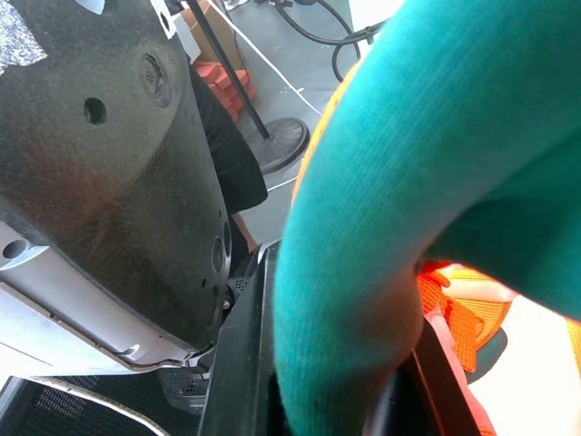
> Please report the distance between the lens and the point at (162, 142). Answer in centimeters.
17
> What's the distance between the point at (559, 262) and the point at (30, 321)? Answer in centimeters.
16
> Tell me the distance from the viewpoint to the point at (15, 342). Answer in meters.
0.14
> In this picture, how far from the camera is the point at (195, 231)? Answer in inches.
8
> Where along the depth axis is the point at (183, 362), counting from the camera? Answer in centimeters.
24
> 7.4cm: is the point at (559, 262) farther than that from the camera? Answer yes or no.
No.
